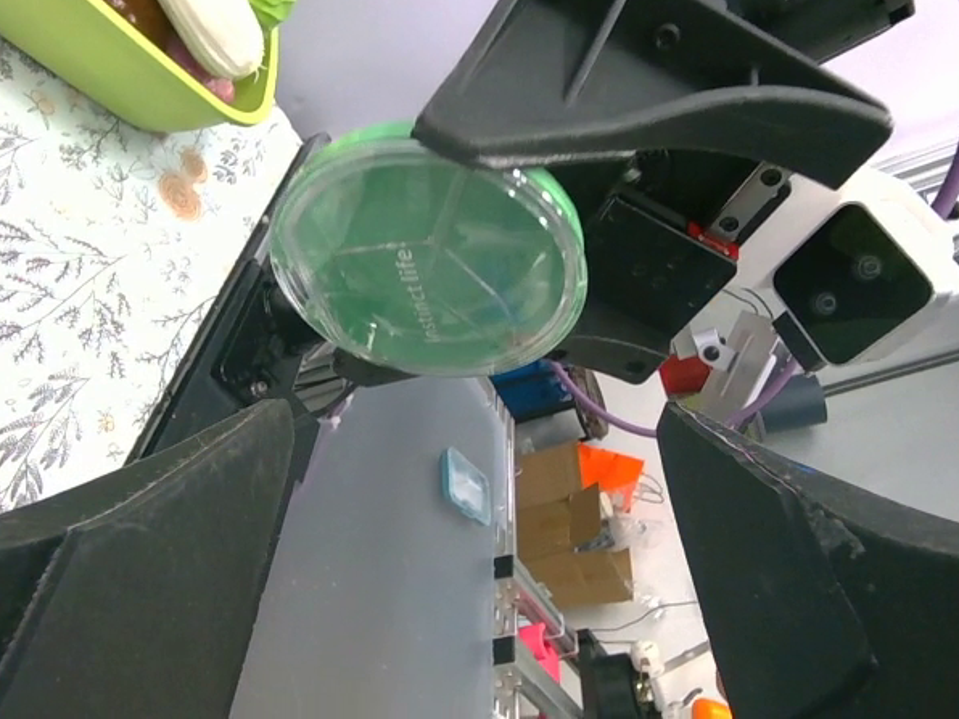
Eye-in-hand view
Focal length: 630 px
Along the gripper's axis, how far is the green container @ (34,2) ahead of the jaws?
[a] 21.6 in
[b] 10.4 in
[b] 10.4 in
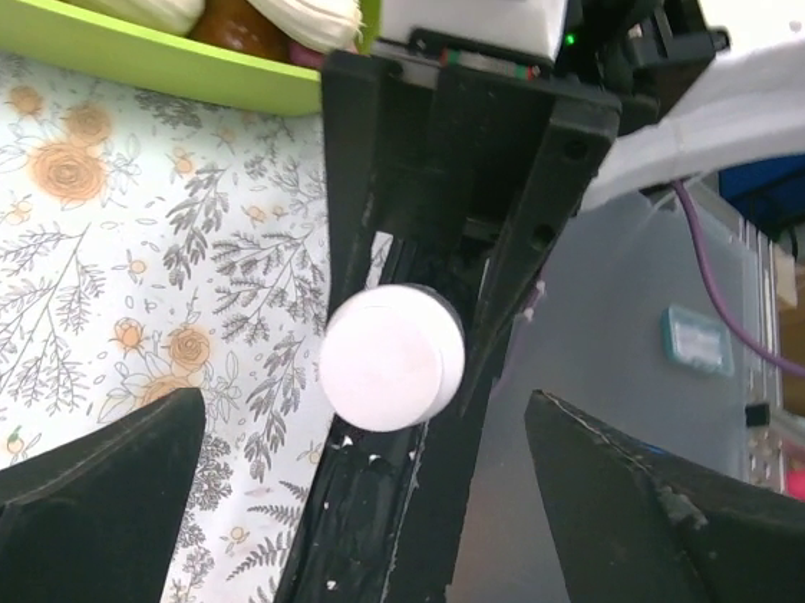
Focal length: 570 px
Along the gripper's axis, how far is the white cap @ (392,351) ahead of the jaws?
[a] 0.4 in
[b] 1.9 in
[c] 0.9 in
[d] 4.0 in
[c] 0.9 in
